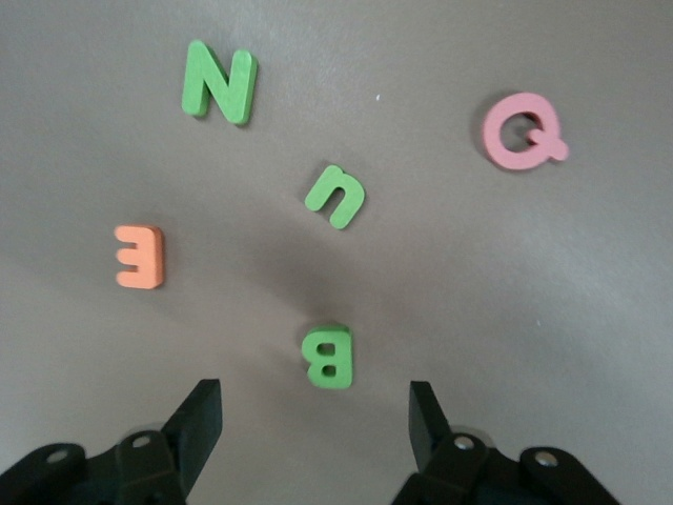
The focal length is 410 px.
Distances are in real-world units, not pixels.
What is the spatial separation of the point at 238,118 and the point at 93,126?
0.075m

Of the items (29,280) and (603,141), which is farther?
(29,280)

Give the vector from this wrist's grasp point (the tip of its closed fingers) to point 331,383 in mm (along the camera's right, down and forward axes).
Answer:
(6, 4, 48)

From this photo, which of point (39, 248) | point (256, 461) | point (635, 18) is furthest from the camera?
point (256, 461)

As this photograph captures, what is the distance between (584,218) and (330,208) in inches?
4.77

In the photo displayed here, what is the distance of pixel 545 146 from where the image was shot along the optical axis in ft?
0.588

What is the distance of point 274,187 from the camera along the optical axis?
0.652 feet

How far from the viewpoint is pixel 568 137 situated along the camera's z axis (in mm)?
185

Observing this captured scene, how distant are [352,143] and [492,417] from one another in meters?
0.161

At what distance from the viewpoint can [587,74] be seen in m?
0.179

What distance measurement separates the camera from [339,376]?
0.692 ft

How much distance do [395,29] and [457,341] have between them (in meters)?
0.152

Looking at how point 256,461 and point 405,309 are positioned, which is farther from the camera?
point 256,461

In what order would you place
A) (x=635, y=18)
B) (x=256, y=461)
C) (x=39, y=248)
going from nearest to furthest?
1. (x=635, y=18)
2. (x=39, y=248)
3. (x=256, y=461)

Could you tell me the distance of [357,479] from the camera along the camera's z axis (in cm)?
23.2

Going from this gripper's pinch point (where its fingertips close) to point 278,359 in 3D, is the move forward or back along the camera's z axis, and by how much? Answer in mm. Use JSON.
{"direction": "forward", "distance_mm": 54}

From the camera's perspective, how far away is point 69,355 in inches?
8.88

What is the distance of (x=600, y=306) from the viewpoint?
201mm

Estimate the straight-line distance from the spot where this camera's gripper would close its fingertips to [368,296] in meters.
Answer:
0.066

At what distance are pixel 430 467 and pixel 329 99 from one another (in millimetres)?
156

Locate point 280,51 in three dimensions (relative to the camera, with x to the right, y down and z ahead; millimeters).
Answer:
(-27, -94, 185)

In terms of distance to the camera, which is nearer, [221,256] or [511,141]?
[511,141]

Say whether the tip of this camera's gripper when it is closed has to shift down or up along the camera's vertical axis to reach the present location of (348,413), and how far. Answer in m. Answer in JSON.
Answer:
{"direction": "down", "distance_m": 0.024}

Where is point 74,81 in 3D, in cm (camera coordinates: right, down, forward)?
(-12.7, -8.4, 19.3)

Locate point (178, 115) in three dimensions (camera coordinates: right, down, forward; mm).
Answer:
(-77, -68, 194)

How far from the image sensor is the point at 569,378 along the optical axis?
0.691 ft

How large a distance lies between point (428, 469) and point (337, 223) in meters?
0.122
